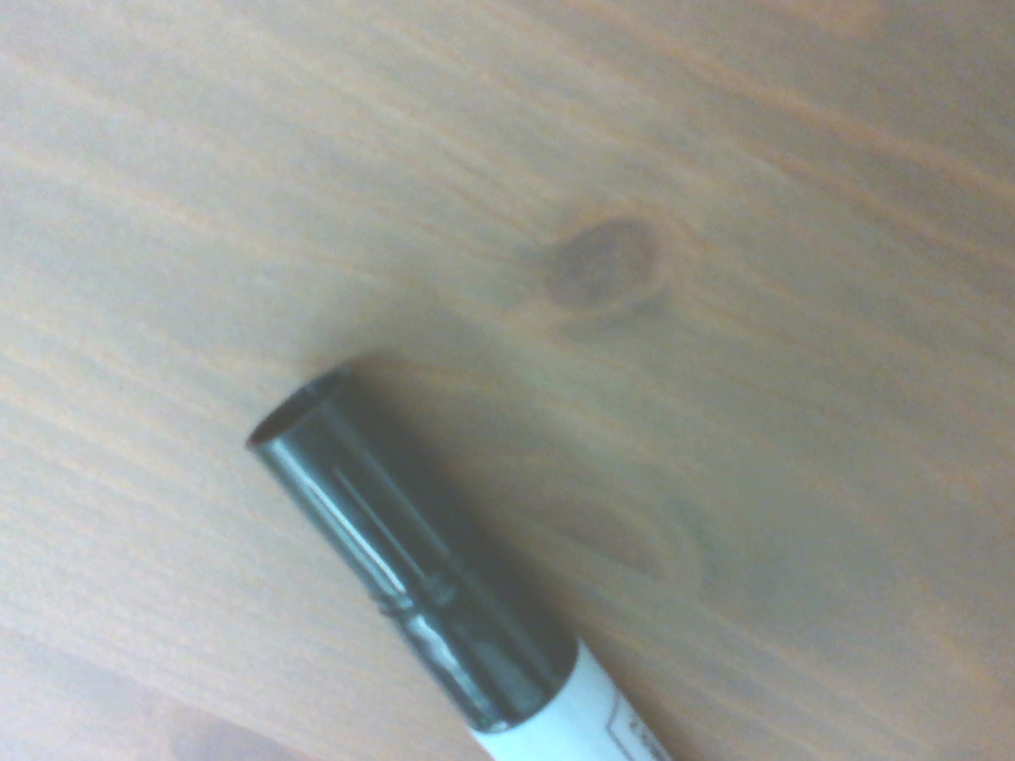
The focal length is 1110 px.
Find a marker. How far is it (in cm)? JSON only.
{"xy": [536, 699], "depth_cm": 11.5}
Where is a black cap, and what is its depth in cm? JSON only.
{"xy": [355, 471], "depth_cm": 10.6}
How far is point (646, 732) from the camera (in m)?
0.125
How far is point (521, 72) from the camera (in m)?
0.100
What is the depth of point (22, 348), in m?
0.114
